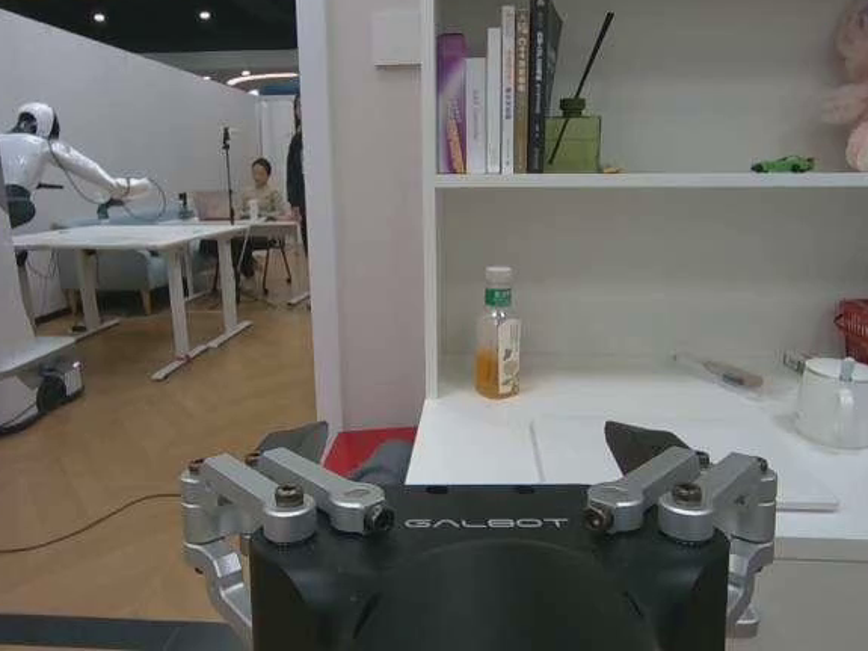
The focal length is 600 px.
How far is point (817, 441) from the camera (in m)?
0.767
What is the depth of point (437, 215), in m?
0.922
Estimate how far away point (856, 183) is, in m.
0.820
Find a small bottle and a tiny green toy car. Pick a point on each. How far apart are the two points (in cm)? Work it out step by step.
Small bottle: pixel (500, 330), depth: about 89.7 cm
Tiny green toy car: pixel (794, 163), depth: about 84.7 cm
Difference in the image plane: about 48.4 cm
Depth difference = 89.7 - 84.7 = 5.0 cm
Straight-line distance = sqrt(difference in the image plane^2 + depth difference^2) = sqrt(48.4^2 + 5.0^2) = 48.7 cm
